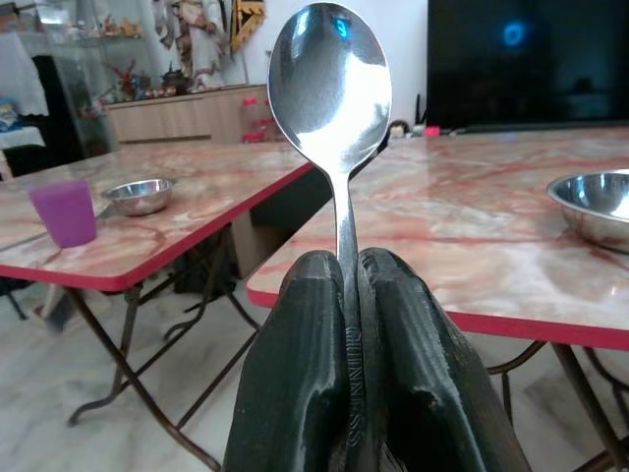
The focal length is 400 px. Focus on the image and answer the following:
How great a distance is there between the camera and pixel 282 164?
95.0cm

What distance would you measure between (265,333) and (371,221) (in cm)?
47.1

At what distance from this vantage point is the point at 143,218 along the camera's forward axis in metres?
0.69

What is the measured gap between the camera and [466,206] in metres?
0.54

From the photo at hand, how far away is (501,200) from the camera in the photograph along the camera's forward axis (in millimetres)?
543

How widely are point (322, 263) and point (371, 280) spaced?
1.2cm

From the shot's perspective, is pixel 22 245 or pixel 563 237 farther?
pixel 22 245

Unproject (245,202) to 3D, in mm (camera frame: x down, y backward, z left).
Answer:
(-54, -720, 127)

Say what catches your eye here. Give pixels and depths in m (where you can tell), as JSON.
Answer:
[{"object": "metal spoon", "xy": [331, 88], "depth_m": 0.130}, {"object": "purple cup", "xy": [64, 210]}]

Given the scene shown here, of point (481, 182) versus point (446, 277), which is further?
point (481, 182)

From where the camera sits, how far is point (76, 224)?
0.60 meters

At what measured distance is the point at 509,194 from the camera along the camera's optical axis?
0.56 metres

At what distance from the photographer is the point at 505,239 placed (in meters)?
0.44

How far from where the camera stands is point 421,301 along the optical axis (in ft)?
0.23

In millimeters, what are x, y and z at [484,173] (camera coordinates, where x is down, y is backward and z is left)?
(-99, -680, -287)

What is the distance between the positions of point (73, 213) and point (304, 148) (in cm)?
58.6

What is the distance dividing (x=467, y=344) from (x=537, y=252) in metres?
0.39

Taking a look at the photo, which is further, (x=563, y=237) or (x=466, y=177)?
(x=466, y=177)
